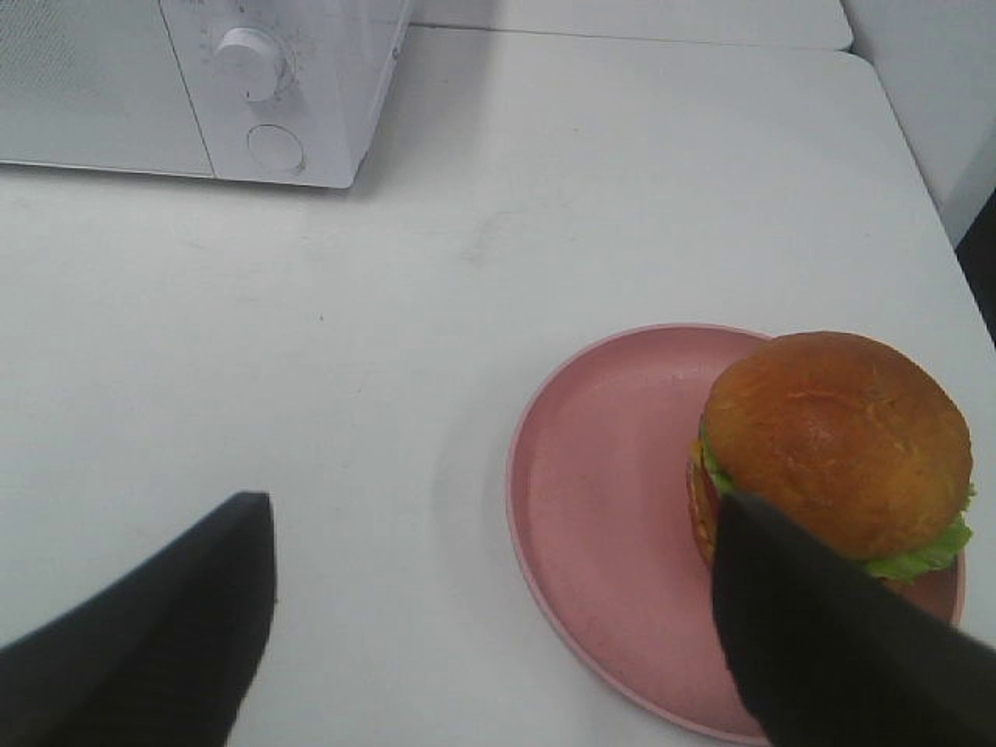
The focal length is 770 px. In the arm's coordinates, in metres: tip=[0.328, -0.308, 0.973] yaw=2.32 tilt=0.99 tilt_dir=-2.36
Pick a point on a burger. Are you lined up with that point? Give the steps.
Burger: pixel (836, 441)
Where the gripper would land, going straight down: below the image
Offset right in the image ~ 0.127 m
Offset up in the image ~ 0.099 m
Image right, in the arm's axes = (cos(yaw), sin(yaw)) = (cos(2.32), sin(2.32)) = (-0.681, 0.732)
Image up, in the arm's axes = (-sin(yaw), cos(yaw)) = (-0.732, -0.681)
Move = offset right * image right + offset up * image up = 0.127 * (-0.681, 0.732) + 0.099 * (-0.732, -0.681) = (-0.159, 0.026) m
New position = tip + move = (0.328, -0.308) + (-0.159, 0.026) = (0.169, -0.282) m
Distance to move = sqrt((-0.159)**2 + 0.026**2) = 0.161 m
Lined up (within 0.02 m)? 0.161 >= 0.02, so no
